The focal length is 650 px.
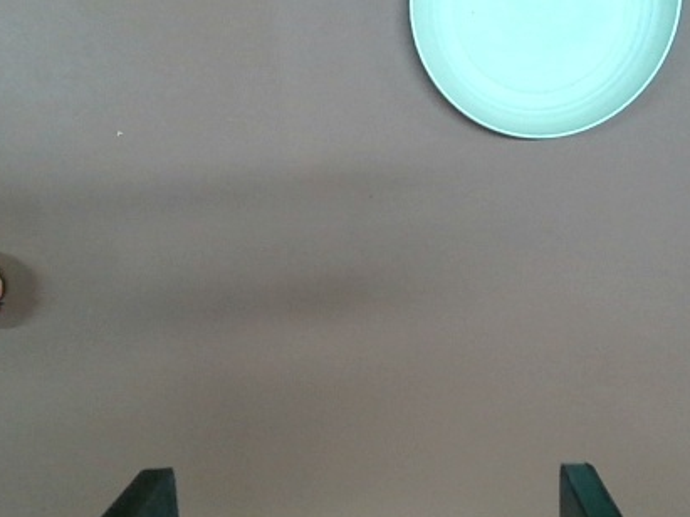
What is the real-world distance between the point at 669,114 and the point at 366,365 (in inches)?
14.47

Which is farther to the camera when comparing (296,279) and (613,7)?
(296,279)

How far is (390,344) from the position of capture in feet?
2.099

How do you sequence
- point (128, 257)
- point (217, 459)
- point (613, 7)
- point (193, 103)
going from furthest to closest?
point (217, 459)
point (128, 257)
point (193, 103)
point (613, 7)

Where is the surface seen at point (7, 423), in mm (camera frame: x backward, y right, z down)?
(-716, -349, 172)

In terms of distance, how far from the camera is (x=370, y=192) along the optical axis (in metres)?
0.602

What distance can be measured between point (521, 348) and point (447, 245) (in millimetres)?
126

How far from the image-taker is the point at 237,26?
57.7 cm

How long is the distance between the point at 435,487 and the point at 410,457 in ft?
0.144

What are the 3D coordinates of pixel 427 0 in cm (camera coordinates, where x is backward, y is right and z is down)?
(-53.9, 7.0, -21.8)

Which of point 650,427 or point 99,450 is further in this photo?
point 99,450

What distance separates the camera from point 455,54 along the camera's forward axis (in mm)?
553

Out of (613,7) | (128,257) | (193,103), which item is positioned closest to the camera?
(613,7)

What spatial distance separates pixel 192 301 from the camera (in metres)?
0.653

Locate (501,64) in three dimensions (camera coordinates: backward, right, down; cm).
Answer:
(-55.3, 13.6, -17.0)

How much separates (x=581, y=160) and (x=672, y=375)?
0.771ft

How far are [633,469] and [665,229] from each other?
0.253m

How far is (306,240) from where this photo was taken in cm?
62.2

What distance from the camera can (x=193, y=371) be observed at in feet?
2.209

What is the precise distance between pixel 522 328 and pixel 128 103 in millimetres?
423

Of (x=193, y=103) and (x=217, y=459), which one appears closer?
(x=193, y=103)

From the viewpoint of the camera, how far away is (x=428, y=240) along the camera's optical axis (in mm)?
607

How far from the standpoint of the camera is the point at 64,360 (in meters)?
0.688
